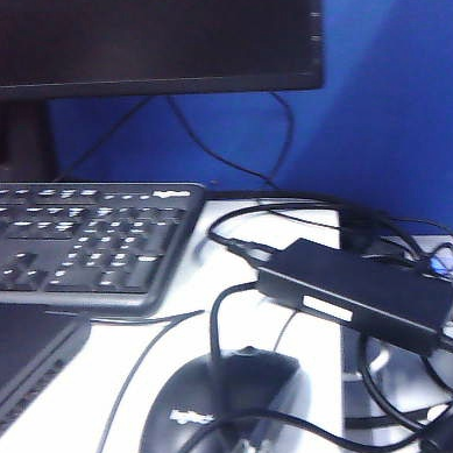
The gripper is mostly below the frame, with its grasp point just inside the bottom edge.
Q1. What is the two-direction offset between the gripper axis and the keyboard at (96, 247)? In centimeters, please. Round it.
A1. Left 16 cm; down 13 cm.

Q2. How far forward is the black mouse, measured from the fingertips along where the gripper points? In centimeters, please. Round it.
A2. Around 12 cm.

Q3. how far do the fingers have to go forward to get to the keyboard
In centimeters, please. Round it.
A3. Around 28 cm.

